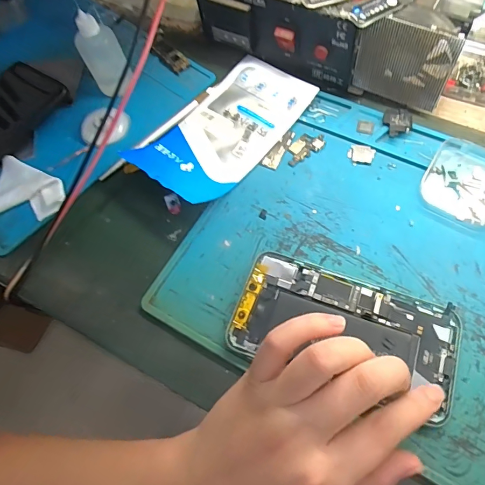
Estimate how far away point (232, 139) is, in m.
0.344
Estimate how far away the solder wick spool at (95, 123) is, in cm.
37.5
